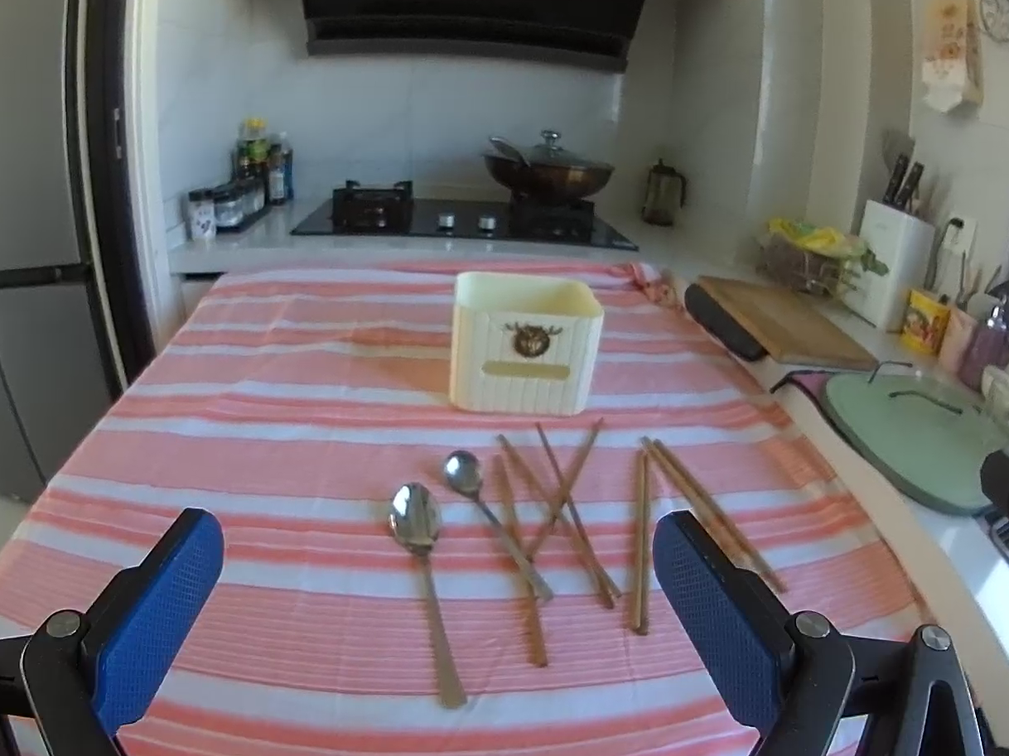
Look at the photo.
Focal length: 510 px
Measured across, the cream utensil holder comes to 0.16 m.
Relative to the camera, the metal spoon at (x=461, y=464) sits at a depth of 0.46 m.
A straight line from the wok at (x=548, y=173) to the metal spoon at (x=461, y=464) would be 0.81 m long.
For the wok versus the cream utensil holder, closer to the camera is the cream utensil holder.
